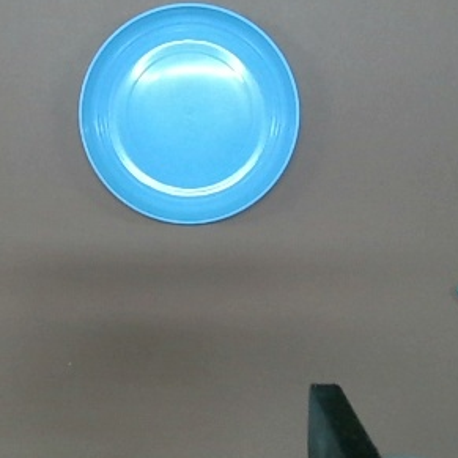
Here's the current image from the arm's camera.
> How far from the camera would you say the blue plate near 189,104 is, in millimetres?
561 millimetres
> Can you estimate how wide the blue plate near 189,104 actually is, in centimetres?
19.6 centimetres
